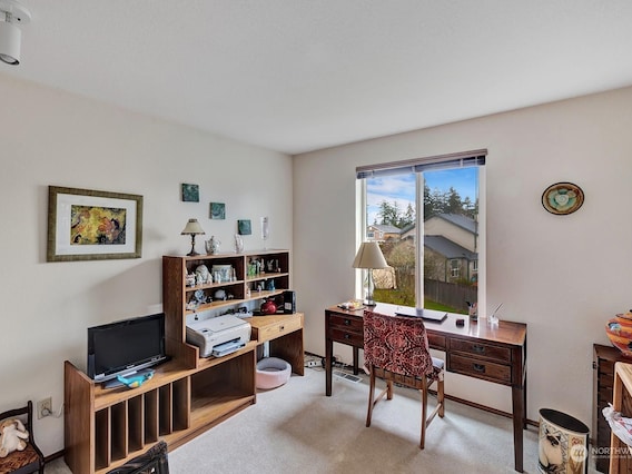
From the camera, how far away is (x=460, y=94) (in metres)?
2.26

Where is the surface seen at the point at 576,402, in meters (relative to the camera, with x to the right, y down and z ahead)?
(1.89, 1.20, 2.38)

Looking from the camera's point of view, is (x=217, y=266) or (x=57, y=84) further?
(x=217, y=266)

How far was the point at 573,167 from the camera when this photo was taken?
2.40m

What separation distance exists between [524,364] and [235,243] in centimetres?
259

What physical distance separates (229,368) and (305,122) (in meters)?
2.40

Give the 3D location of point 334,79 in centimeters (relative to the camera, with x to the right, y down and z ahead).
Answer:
(11, -99, 199)

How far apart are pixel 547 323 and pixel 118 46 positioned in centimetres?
336

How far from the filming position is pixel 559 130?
7.98 ft

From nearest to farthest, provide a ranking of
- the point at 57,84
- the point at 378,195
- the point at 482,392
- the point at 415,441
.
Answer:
the point at 57,84 < the point at 415,441 < the point at 482,392 < the point at 378,195

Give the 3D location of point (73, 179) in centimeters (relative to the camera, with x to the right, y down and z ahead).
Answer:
(-168, -40, 211)

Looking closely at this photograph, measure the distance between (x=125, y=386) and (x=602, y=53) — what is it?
3.43 m

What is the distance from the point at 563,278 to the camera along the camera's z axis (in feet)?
7.99

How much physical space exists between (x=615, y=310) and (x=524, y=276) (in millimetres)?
549

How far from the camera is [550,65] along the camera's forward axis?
1885 mm

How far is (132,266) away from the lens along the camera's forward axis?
7.94 ft

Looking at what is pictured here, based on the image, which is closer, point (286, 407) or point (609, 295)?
point (609, 295)

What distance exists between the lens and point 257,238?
353 cm

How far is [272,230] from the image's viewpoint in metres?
3.72

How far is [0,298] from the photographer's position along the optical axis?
71.4 inches

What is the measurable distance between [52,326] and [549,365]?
357 centimetres

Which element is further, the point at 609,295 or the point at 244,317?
the point at 244,317

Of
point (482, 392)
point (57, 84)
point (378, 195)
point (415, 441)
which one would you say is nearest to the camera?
point (57, 84)
